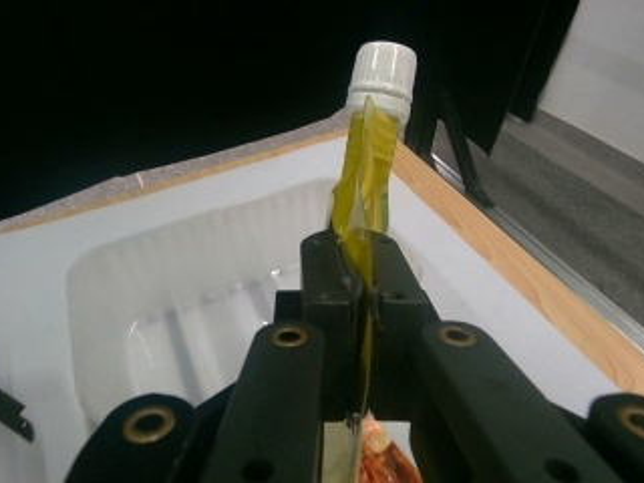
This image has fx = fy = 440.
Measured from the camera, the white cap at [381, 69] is 5in away.
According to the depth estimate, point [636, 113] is 57in from the camera.
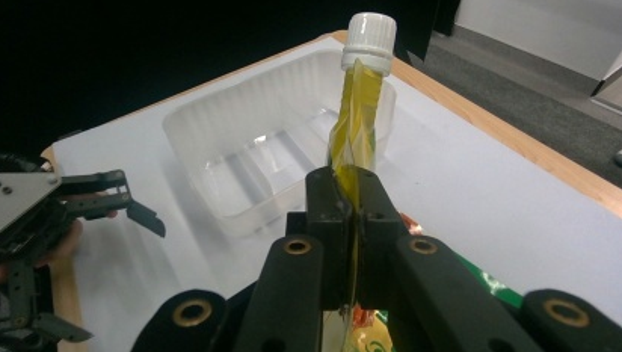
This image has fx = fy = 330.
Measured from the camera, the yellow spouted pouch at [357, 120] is 4in away.
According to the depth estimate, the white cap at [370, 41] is 5in from the camera.
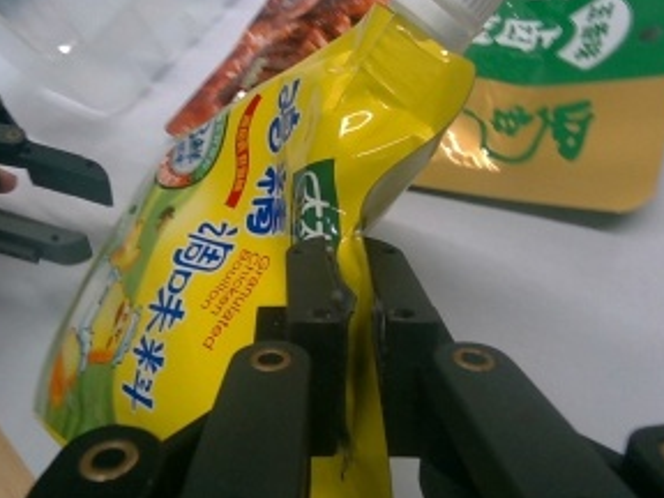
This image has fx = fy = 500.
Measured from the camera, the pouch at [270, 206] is 6in away.
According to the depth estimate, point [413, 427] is 3in from the camera.
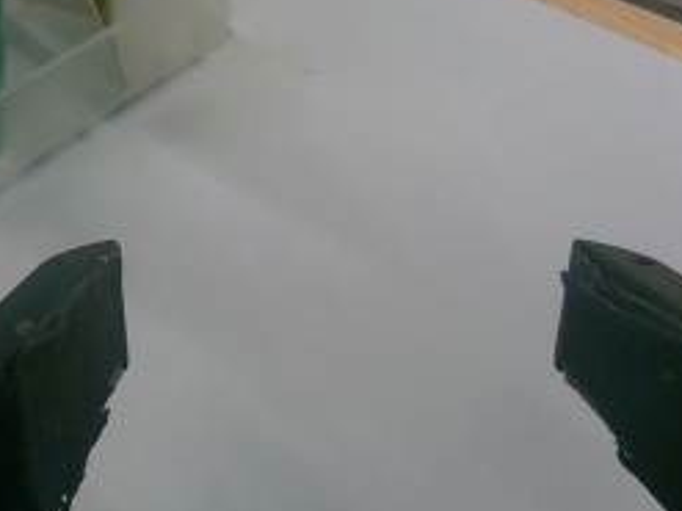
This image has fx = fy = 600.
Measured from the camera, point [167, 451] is 8in away.
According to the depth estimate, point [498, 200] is 11in from the camera.
